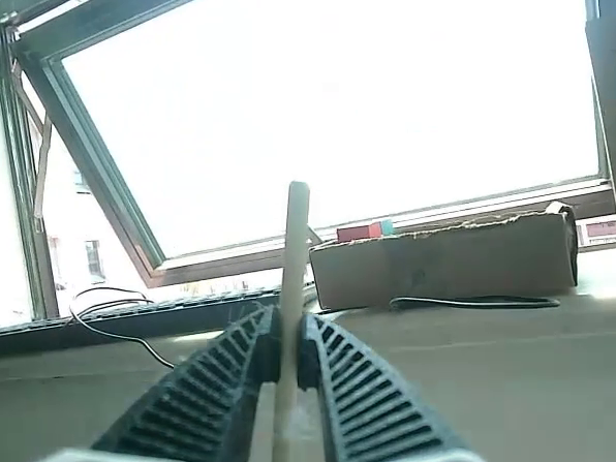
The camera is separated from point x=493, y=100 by 62.8 centimeters.
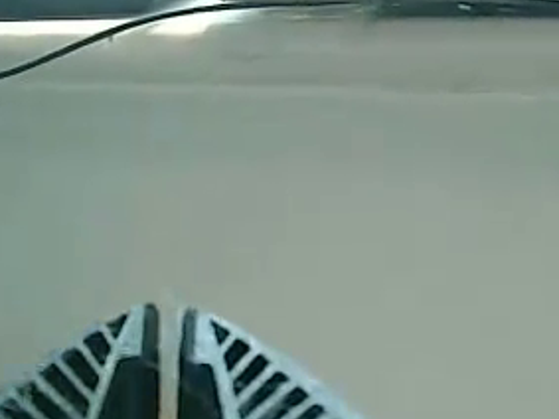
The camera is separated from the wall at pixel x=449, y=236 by 36.0 centimeters.
